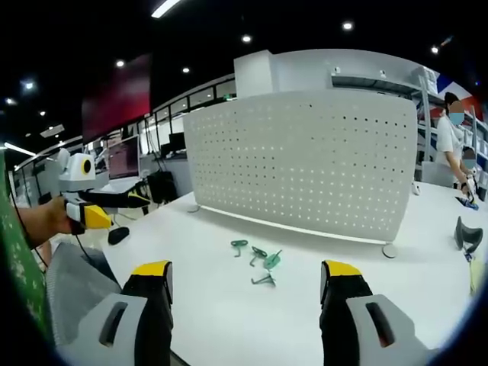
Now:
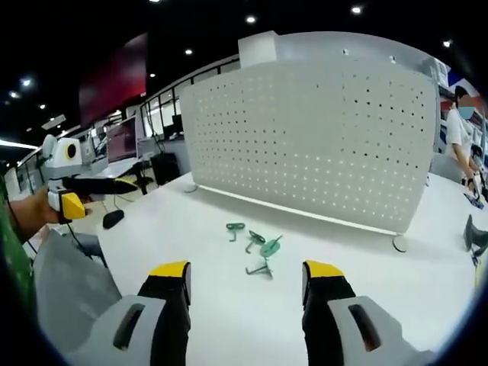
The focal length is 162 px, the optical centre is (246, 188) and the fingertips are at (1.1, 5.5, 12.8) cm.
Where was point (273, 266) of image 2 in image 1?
[275, 276]
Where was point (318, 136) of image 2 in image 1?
[311, 162]
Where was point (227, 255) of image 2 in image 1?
[232, 268]
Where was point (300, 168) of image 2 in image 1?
[295, 190]
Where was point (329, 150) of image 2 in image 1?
[321, 173]
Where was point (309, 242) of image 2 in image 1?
[305, 254]
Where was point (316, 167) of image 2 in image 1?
[310, 189]
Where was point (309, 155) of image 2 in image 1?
[304, 179]
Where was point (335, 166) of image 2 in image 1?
[327, 187]
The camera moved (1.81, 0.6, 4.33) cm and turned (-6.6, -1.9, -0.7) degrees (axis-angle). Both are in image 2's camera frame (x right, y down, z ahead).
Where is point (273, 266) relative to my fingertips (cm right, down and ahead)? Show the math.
Match in image 1: (275, 276)
Lens distortion: too large to triangulate
Depth by eye ≈ 26.6 cm
Right of the camera ≈ 4.8 cm
Down from the camera ≈ 14.2 cm
From the fingertips = (right, down, depth) - fingertips = (4.8, 14.2, 26.6) - (1.1, 5.5, 12.8) = (3.7, 8.7, 13.8) cm
Between the fingers? no
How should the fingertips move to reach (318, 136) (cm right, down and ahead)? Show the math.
Match in image 1: (311, 162)
Lens distortion: too large to triangulate
Depth by eye ≈ 29.6 cm
Right of the camera ≈ 14.7 cm
Down from the camera ≈ -10.7 cm
From the fingertips = (right, down, depth) - fingertips = (14.7, -10.7, 29.6) - (1.1, 5.5, 12.8) = (13.6, -16.2, 16.8) cm
Between the fingers? no
